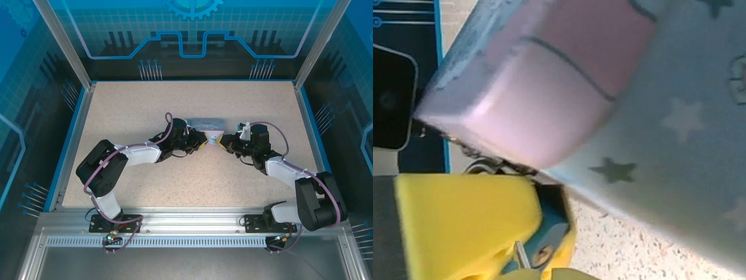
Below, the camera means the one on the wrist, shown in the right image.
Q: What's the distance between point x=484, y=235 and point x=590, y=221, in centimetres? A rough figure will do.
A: 22
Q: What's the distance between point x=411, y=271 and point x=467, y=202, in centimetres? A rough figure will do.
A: 2
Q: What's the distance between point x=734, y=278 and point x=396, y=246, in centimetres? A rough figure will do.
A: 16
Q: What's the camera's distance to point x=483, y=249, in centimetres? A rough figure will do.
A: 13
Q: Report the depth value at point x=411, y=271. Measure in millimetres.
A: 125
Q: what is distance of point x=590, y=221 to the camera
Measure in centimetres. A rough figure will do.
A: 34
